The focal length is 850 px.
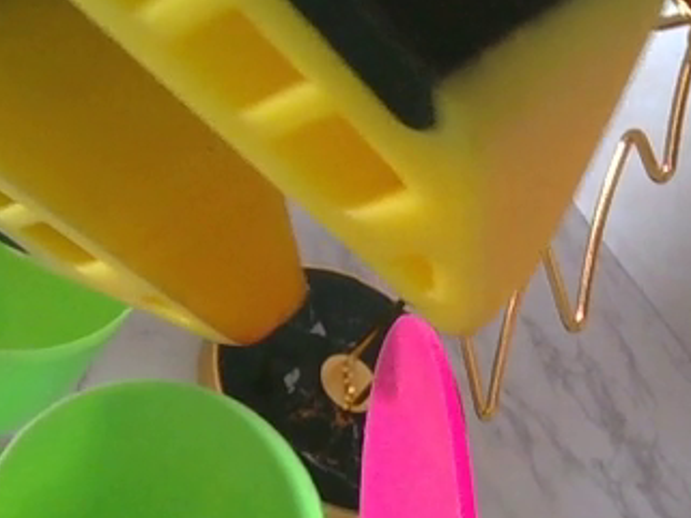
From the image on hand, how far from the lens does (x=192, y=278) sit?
4.72 inches

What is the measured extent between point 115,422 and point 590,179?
0.584 metres

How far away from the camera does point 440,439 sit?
10.3cm

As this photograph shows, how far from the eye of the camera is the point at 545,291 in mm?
646

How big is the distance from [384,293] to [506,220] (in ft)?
1.575

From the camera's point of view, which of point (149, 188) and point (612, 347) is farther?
point (612, 347)

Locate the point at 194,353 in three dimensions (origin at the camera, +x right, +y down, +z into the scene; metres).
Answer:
(-0.076, 0.049, 0.449)

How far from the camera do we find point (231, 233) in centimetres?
12.4

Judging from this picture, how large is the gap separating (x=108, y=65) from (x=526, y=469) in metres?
0.456

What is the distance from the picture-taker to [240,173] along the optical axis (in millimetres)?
125

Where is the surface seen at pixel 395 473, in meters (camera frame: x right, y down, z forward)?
(0.008, 0.033, 0.127)

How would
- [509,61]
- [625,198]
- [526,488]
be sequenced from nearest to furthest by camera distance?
[509,61]
[526,488]
[625,198]

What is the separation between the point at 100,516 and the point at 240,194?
169 millimetres

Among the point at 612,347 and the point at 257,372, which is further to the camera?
the point at 612,347

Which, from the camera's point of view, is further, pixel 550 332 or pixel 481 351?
pixel 550 332

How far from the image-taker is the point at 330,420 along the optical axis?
0.440 m

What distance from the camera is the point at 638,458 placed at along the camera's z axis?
1.908 feet

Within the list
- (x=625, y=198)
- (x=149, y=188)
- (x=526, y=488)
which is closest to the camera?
(x=149, y=188)

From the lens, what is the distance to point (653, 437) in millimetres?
606

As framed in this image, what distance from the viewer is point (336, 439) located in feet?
1.423

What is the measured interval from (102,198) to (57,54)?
19 millimetres

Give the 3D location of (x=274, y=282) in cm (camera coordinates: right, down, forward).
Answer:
(-1.0, 0.4, 12.7)
